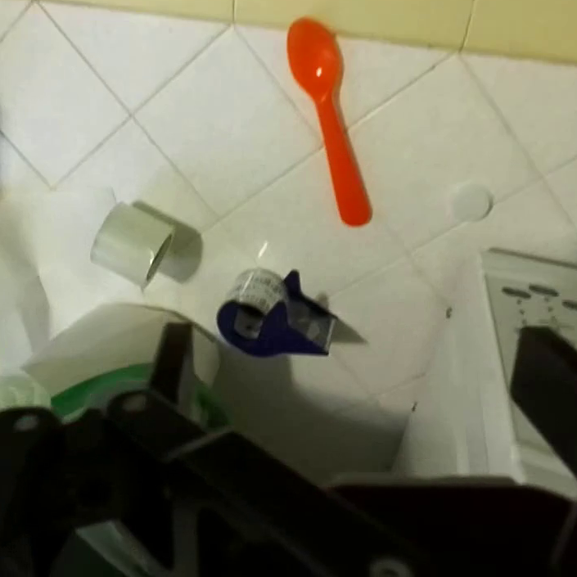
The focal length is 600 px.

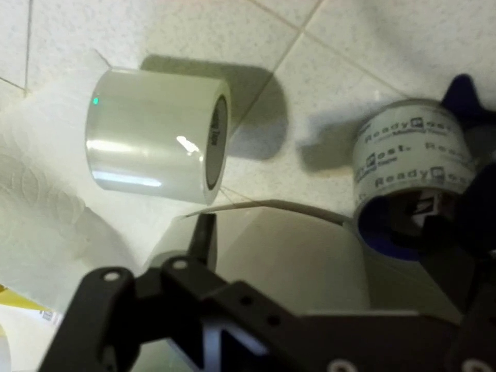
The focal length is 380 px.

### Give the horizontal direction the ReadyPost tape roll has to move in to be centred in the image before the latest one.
right

